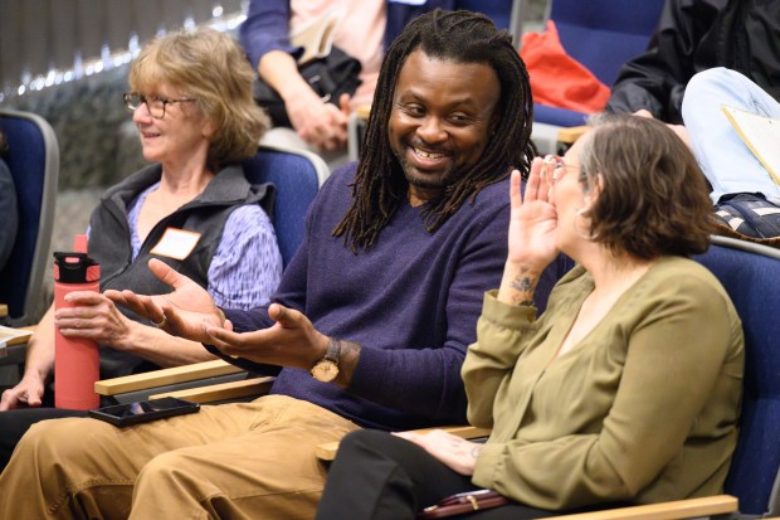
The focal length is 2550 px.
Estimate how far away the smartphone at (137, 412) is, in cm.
488.3
